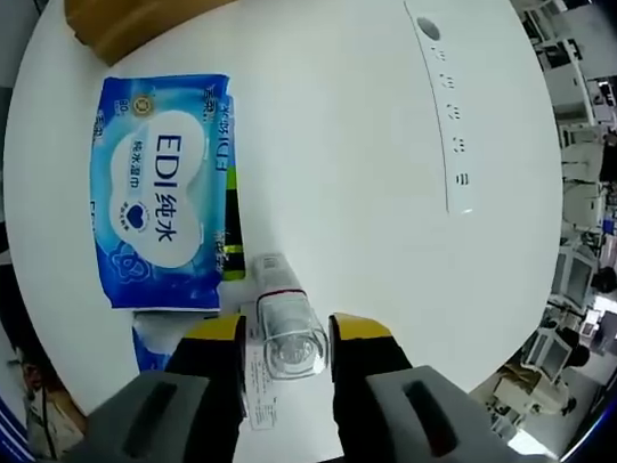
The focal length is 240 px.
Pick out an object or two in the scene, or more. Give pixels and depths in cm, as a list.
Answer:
- wipes pack (162, 193): 13.9 cm

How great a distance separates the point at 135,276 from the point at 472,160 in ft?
1.257

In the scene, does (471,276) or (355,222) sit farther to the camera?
(471,276)

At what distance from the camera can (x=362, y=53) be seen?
19.5 cm

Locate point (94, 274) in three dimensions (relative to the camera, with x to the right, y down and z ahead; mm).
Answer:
(-211, 49, 166)

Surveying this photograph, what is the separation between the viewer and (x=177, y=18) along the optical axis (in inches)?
5.22

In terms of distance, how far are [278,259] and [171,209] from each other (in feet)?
0.295

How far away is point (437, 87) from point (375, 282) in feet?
0.791

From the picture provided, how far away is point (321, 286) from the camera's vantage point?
22.4 centimetres

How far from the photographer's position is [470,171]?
253 millimetres

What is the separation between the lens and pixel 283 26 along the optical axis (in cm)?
17.1

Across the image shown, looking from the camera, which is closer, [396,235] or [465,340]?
[396,235]

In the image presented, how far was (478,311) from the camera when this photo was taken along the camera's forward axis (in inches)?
12.08

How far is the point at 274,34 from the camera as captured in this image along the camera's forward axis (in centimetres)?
17.1

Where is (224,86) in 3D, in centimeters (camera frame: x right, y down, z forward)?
(-5.6, -9.9, 13.5)

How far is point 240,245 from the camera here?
0.641 feet

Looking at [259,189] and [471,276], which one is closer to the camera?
[259,189]

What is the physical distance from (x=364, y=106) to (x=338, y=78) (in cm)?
3.8
